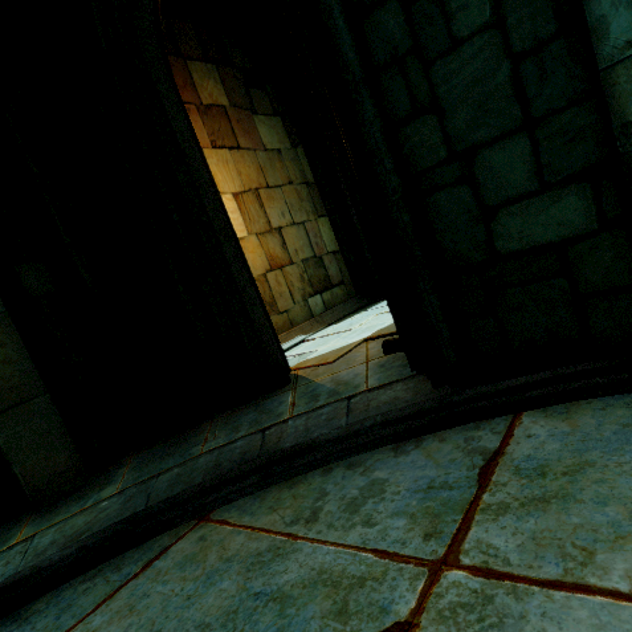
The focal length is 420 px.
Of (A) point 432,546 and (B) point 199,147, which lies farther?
(B) point 199,147

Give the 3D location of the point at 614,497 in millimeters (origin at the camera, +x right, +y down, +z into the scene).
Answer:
(1106, 673, 1465)

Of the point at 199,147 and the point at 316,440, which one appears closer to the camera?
the point at 316,440

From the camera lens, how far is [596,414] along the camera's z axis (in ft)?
6.61

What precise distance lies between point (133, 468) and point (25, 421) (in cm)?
100

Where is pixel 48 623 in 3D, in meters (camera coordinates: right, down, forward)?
(-1.32, 1.53, 2.15)

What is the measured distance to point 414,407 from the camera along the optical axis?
2.65 m

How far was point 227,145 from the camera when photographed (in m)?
7.61

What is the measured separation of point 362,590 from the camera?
1528mm

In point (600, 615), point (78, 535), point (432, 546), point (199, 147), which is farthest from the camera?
point (199, 147)

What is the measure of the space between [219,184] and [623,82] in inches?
248

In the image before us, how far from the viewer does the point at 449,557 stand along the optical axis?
1.51 meters

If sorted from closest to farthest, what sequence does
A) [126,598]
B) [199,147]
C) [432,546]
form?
[432,546] < [126,598] < [199,147]

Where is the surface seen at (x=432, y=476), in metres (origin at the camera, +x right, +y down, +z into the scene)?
(0.59, 0.81, 2.06)

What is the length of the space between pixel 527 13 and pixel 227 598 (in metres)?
3.01

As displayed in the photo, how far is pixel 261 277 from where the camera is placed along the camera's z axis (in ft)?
24.7

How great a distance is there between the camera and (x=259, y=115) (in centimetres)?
834

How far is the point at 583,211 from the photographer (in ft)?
6.96

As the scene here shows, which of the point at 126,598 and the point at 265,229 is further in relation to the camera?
the point at 265,229

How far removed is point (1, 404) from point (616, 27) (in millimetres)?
4917

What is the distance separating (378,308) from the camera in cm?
818

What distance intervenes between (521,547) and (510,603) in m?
0.23

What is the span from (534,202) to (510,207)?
124 mm
